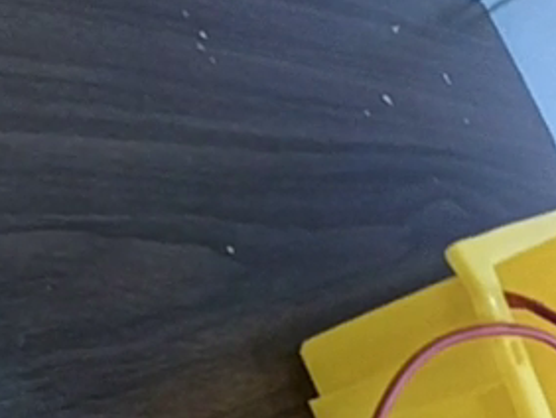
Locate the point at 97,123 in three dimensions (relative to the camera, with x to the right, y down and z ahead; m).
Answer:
(-0.059, -0.029, 0.212)

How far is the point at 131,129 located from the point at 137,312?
0.066m

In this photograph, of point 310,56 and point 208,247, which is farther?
point 310,56

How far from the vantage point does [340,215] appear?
28.6 cm

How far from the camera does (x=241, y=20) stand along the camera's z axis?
30.1 centimetres

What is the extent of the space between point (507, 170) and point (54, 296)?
1.266ft

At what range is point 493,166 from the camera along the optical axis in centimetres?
45.3

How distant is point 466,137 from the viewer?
43.9 cm

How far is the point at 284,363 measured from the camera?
22.1cm

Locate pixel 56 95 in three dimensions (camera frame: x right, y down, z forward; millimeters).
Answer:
(-71, -37, 204)

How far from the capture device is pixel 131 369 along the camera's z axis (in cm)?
17.8

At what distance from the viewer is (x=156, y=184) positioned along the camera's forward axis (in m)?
0.218

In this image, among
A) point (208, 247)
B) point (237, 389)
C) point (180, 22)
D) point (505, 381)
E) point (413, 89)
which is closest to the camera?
point (505, 381)

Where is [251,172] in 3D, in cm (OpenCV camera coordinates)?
(-1.0, -1.4, 25.6)

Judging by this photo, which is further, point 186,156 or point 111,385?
point 186,156

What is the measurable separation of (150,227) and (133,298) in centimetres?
2.7

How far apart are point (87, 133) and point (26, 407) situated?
91 millimetres

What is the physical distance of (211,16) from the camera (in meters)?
0.287

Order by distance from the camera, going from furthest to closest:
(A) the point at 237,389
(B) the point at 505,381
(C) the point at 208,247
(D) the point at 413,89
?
1. (D) the point at 413,89
2. (C) the point at 208,247
3. (A) the point at 237,389
4. (B) the point at 505,381

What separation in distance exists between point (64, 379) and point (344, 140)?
0.640 ft

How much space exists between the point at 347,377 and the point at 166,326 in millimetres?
63

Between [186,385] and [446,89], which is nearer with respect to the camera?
[186,385]

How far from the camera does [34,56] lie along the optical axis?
205 mm
